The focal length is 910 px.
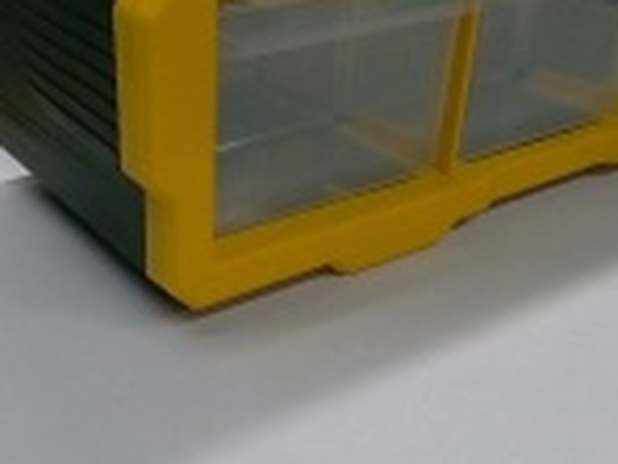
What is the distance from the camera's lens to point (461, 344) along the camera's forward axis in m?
0.313

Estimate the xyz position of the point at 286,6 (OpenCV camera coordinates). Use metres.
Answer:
(-0.008, -0.069, 0.286)

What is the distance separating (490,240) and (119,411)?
181mm

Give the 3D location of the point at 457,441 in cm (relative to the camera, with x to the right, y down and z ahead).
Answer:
(4.3, 6.2, 26.8)

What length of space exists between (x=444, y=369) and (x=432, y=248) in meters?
0.082

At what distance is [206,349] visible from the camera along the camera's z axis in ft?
0.983

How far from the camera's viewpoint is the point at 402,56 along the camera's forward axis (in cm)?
34.1

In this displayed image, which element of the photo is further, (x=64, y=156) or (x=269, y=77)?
(x=64, y=156)

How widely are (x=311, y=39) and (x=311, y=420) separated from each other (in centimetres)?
11.8

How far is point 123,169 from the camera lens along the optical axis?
29.7 centimetres

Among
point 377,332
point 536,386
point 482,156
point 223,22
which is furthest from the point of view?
point 482,156

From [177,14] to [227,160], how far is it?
6.6 cm

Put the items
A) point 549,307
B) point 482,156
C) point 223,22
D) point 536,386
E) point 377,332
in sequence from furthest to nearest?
point 482,156 > point 549,307 > point 377,332 > point 536,386 > point 223,22

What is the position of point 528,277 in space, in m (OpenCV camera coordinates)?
(0.083, 0.018, 0.356)

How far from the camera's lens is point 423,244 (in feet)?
1.211

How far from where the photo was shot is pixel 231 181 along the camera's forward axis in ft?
1.029

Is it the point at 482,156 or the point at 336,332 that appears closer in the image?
the point at 336,332

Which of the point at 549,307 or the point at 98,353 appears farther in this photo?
the point at 549,307

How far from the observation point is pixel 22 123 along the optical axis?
35.8 centimetres

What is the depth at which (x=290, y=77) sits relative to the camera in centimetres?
31.3

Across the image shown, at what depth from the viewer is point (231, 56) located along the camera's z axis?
273mm

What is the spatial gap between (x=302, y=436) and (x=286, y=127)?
4.41 inches

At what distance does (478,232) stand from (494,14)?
0.281 ft
